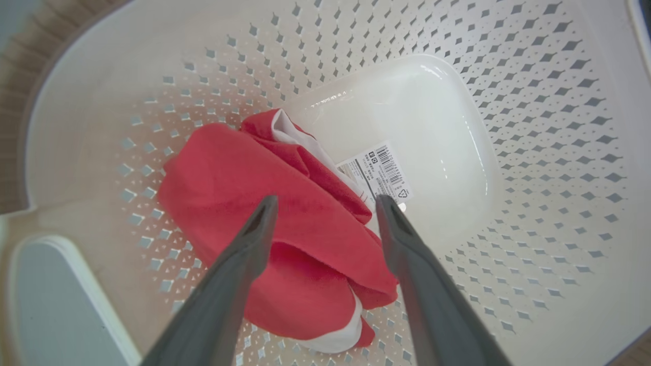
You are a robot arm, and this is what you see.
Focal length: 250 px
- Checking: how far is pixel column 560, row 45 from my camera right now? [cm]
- 14.8 centimeters
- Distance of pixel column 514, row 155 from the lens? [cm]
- 20.7 centimeters
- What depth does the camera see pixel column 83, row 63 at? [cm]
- 8.7 centimeters
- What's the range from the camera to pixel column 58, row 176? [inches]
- 3.3 inches
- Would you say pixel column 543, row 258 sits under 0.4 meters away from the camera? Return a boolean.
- true
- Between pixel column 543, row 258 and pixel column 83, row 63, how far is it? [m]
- 0.263 meters
